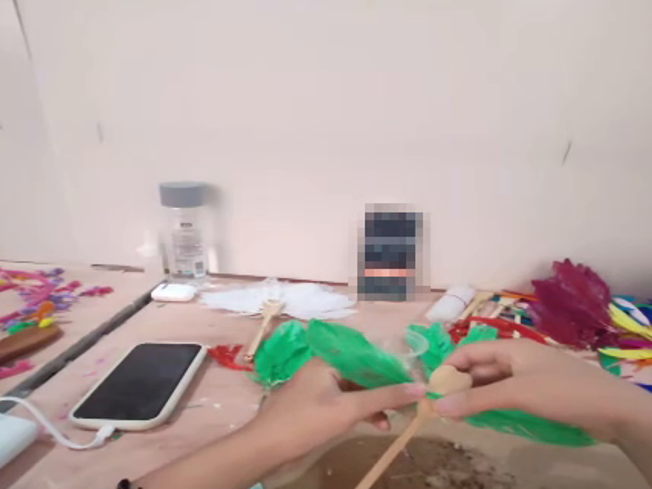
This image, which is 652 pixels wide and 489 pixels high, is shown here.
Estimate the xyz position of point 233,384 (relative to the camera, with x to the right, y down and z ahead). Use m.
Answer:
(-0.091, 0.184, 0.464)

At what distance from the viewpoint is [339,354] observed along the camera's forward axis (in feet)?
1.066

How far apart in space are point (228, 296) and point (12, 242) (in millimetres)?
420

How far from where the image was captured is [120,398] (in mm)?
418

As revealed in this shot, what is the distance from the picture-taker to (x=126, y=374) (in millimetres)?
461

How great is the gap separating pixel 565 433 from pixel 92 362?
451mm

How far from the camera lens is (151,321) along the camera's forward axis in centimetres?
60.8

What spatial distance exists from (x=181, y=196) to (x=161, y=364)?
0.313 metres

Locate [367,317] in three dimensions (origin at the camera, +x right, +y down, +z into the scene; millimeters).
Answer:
(56, 130, 635)

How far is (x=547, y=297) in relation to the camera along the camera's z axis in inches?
26.38

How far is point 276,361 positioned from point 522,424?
0.269m

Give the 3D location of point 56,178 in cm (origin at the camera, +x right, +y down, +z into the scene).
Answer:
(-39.9, -12.6, 75.2)

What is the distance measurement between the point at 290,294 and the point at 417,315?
17.9cm

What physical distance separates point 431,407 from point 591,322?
379 mm

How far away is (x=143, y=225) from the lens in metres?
0.773

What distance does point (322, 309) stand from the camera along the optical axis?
64.5 cm

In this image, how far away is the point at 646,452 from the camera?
24.7 cm

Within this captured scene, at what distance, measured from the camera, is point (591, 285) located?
25.85 inches
